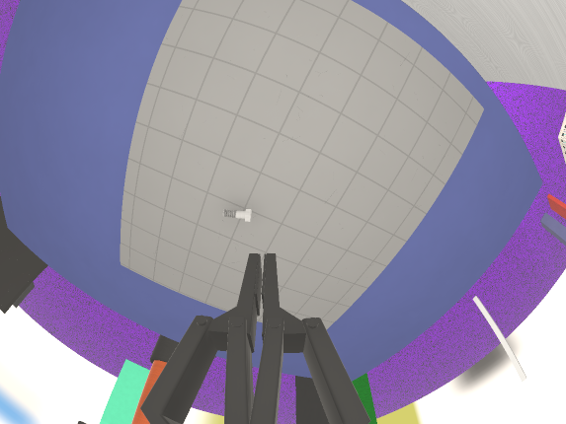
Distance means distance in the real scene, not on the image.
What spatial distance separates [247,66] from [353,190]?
155 mm

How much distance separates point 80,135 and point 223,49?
0.203 metres

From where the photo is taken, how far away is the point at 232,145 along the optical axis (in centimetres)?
20.3

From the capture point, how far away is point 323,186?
22.1cm

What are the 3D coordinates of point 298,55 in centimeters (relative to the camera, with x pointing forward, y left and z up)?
(16.6, -1.4, 13.5)

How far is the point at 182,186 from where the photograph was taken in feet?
0.726

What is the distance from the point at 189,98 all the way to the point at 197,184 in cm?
8.7

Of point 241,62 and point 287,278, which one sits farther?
point 287,278

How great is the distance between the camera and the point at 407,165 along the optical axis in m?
0.209

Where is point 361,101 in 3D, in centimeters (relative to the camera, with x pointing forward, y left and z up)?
(18.3, -7.1, 10.0)

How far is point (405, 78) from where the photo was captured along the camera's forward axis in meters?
0.170

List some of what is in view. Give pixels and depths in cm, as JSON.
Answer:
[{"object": "bolt", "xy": [239, 214], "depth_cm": 22.5}]

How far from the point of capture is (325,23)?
0.493 feet

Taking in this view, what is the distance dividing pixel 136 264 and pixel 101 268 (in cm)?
9.4

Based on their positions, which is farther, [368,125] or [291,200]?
[291,200]

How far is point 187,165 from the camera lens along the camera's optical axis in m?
0.211

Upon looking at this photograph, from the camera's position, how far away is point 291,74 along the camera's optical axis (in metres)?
0.174
